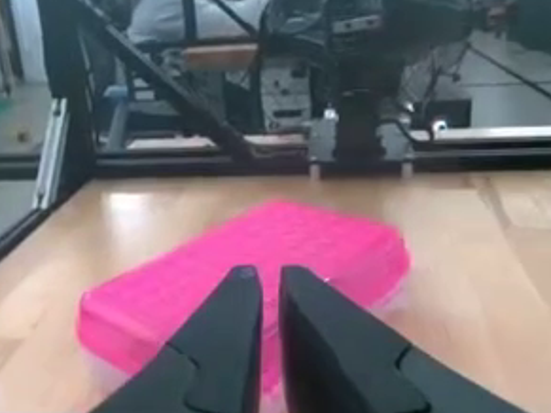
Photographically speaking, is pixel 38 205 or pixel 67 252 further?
pixel 38 205

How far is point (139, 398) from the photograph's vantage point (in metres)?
0.06

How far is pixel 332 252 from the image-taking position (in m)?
0.41

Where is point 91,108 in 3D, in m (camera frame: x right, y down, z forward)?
(-0.237, -0.126, 0.776)

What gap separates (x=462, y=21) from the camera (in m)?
0.54

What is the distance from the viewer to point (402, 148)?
0.75m

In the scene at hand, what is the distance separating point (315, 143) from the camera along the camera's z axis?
0.80 meters

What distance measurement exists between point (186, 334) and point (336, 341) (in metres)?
0.02

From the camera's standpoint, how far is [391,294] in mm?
432

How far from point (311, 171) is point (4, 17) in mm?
5033

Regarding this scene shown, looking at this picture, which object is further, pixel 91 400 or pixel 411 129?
pixel 411 129

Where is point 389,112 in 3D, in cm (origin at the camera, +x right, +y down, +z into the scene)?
(13.3, -11.2, 74.8)

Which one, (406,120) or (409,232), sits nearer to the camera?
(409,232)

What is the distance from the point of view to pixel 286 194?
0.71 metres

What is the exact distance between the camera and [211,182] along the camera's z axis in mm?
764

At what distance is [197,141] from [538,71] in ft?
14.89

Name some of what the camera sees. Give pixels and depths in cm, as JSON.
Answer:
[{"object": "box", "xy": [341, 241], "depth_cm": 42.9}]

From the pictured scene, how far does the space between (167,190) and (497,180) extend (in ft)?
1.24
